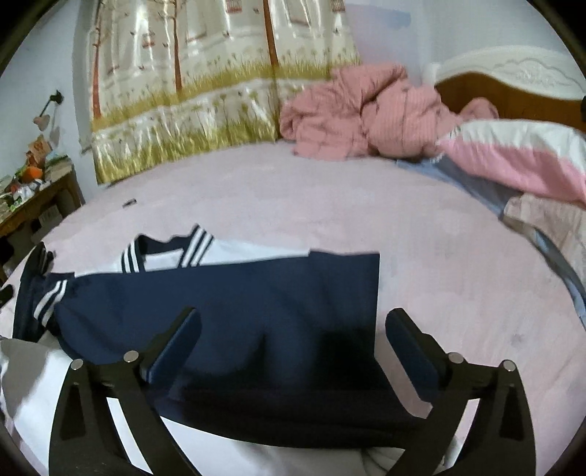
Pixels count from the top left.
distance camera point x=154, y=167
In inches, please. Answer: 39.6 inches.
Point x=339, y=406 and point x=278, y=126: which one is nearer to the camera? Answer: Point x=339, y=406.
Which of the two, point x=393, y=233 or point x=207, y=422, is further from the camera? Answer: Point x=393, y=233.
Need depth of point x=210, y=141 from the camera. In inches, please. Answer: 41.0 inches.
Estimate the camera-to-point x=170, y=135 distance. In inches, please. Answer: 39.0 inches.
